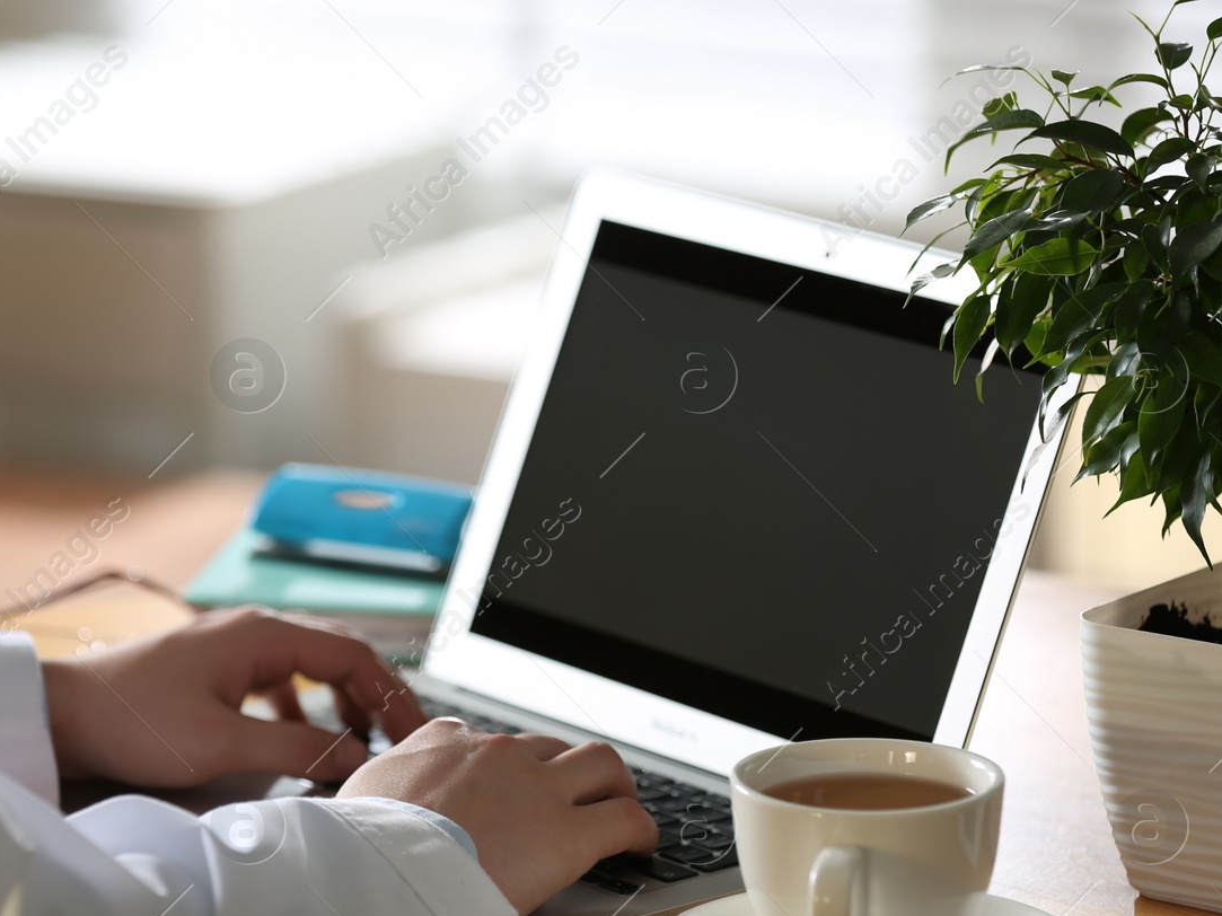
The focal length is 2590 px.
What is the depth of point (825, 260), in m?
1.10
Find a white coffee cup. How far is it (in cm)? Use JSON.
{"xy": [864, 865], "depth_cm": 84.7}
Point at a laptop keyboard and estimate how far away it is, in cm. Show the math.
Location: (669, 811)
Endpoints: (420, 698), (735, 865)
Size in pixels = √((735 - 420)² + (865 - 698)²) = 357 px
Physical size ≈ 13.9 cm
Distance = focal length · physical size / size in pixels = 2590 · 13.9 / 357 = 100.8 cm
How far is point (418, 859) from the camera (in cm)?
88.8
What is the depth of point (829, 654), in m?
1.07
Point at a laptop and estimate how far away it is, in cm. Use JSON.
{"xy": [735, 517], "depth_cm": 111.4}
